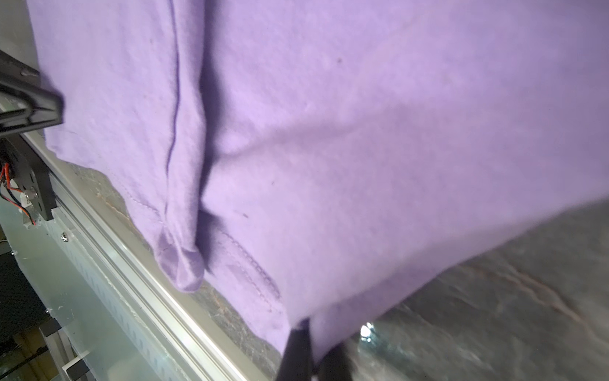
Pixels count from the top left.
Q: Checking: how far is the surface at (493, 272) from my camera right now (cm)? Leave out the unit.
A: 6.1
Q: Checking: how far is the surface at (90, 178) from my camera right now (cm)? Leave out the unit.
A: 19.9
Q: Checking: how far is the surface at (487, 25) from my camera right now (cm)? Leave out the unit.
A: 4.4
